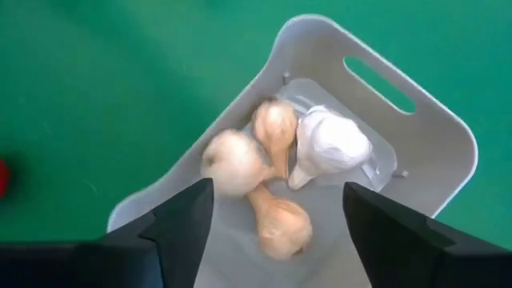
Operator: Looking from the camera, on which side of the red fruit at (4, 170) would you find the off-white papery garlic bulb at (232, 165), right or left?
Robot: right
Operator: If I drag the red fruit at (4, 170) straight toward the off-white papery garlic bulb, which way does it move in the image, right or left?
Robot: right
